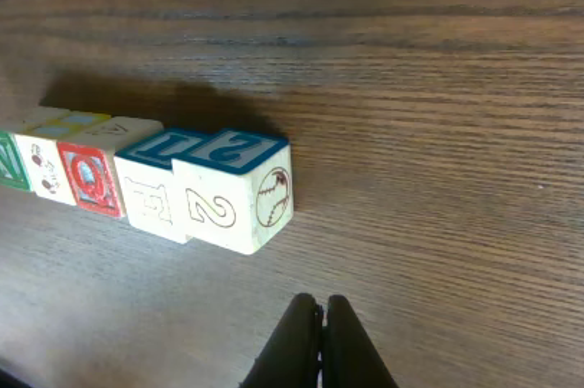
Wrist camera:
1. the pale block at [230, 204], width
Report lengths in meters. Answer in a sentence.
The pale block at [230, 204] measures 0.041 m across.
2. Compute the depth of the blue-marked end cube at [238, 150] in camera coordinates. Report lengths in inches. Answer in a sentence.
The range from the camera to the blue-marked end cube at [238, 150] is 6.2 in.
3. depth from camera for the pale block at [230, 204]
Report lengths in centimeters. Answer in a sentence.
From where the picture was taken, the pale block at [230, 204] is about 14.9 cm away.
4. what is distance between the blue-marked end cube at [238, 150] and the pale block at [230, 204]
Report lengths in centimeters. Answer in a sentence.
The 3D distance between the blue-marked end cube at [238, 150] and the pale block at [230, 204] comes to 2.0 cm.
